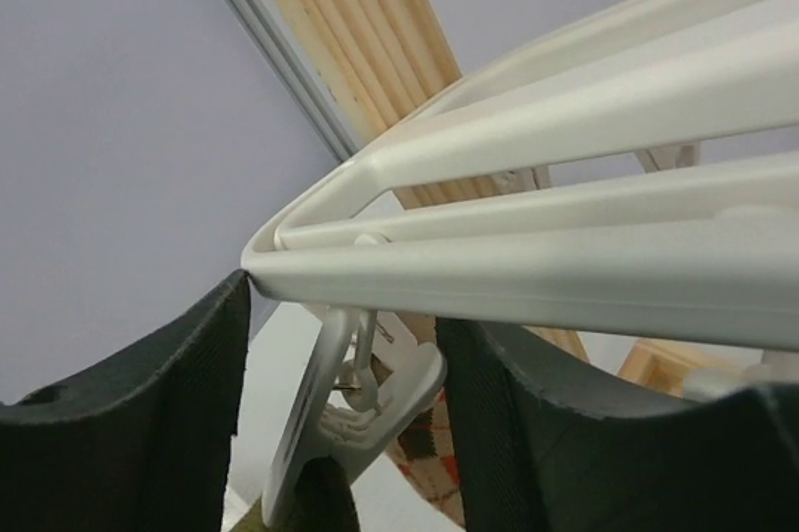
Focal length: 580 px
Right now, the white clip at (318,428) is 0.035m from the gripper tips.
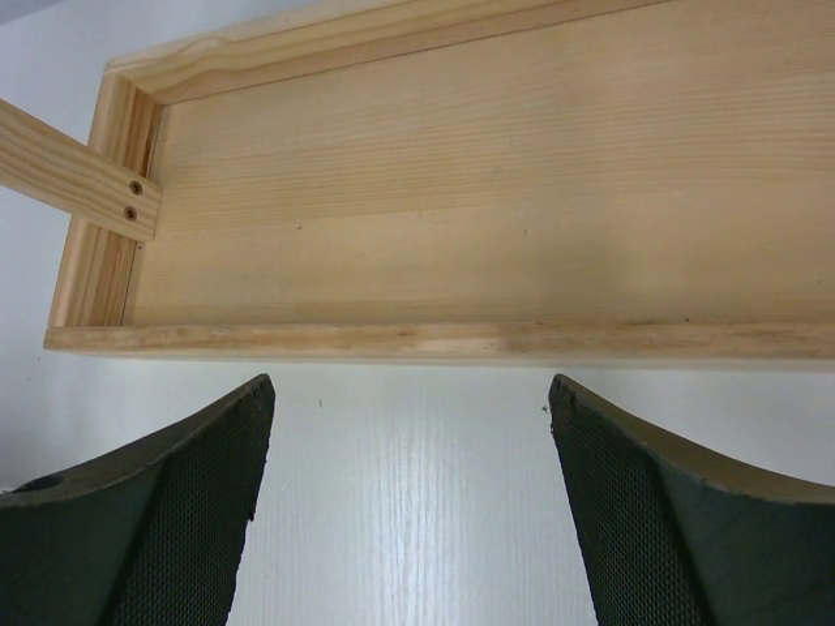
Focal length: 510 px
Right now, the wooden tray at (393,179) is 0.225m from the gripper tips.
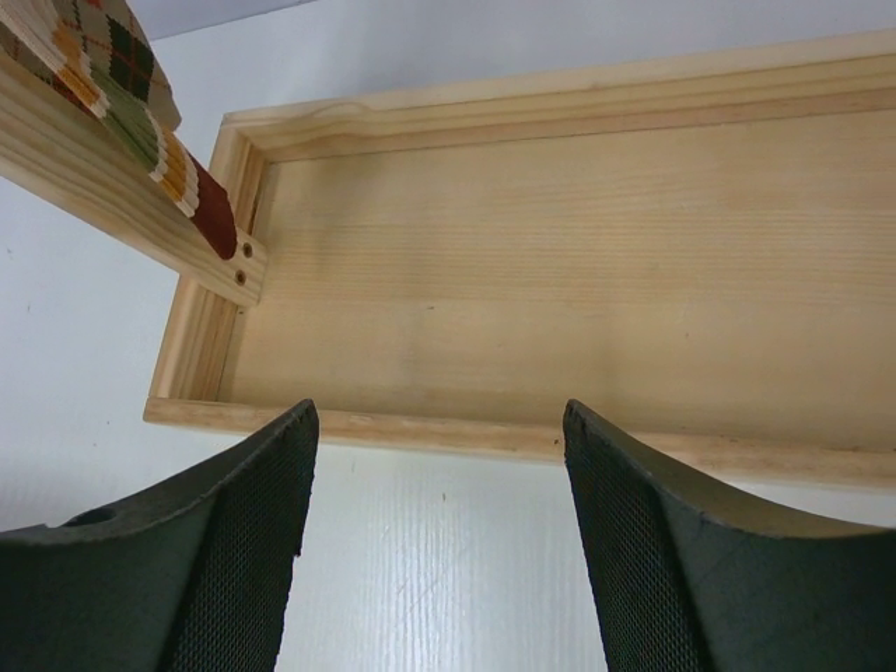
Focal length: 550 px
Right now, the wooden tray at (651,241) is 0.243m from the gripper tips.
